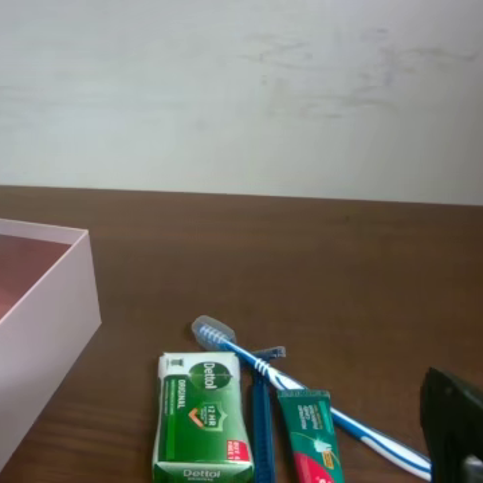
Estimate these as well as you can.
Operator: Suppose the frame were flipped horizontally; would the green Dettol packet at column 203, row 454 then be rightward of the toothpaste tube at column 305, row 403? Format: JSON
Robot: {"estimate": "yes"}
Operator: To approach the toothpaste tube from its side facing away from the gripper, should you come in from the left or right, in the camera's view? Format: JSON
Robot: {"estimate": "right"}
